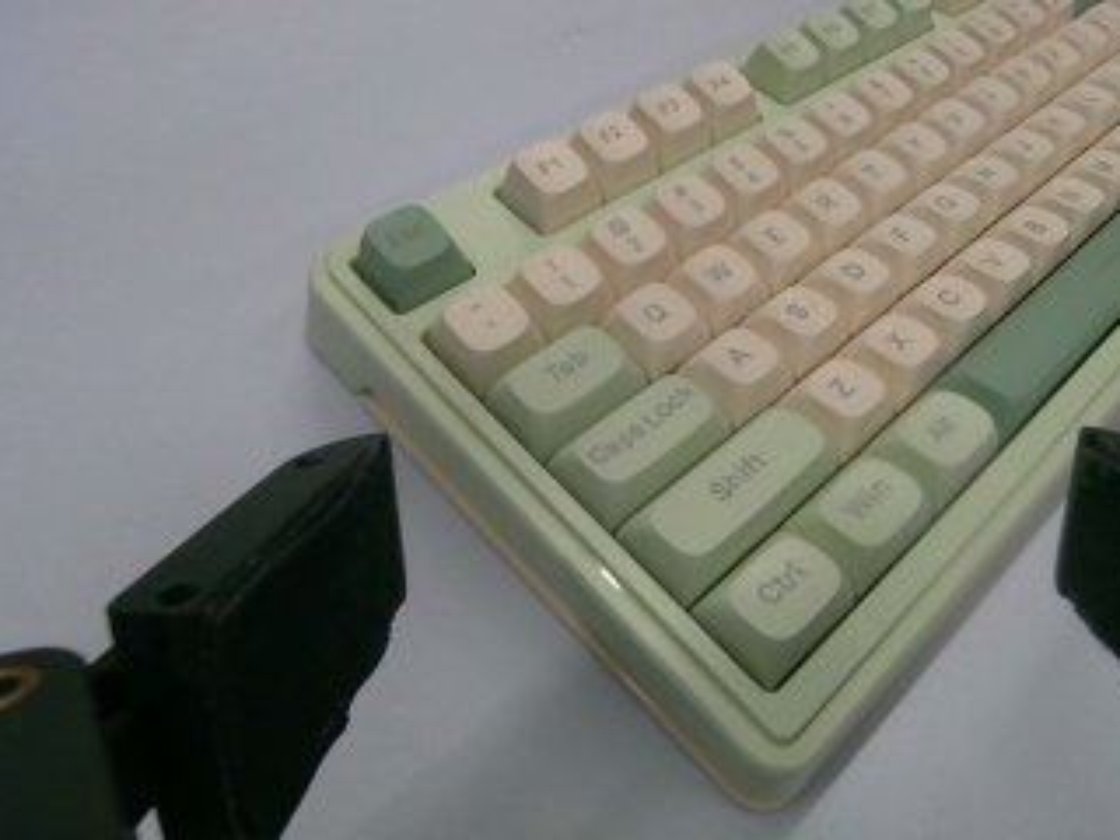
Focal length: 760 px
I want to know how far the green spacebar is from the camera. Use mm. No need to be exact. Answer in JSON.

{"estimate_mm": 161}

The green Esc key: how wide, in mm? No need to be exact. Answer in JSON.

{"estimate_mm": 19}

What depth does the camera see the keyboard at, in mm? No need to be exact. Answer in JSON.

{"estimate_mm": 154}

